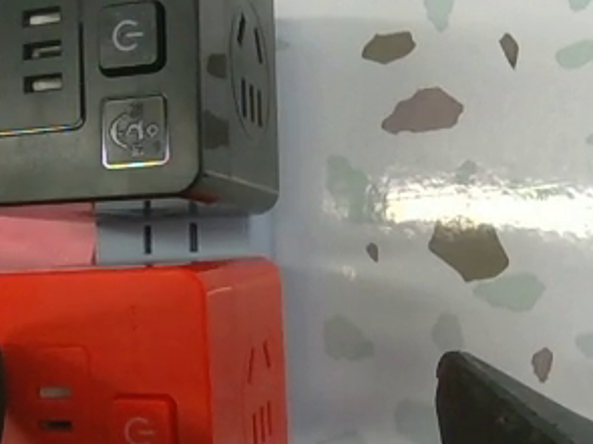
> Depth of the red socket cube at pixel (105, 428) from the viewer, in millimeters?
142mm
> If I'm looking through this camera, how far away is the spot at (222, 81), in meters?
0.155m
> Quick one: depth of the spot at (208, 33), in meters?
0.147m
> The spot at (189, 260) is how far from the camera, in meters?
0.202m
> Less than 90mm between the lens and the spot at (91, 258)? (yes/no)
No
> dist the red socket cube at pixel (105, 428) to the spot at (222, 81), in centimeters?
7.0cm
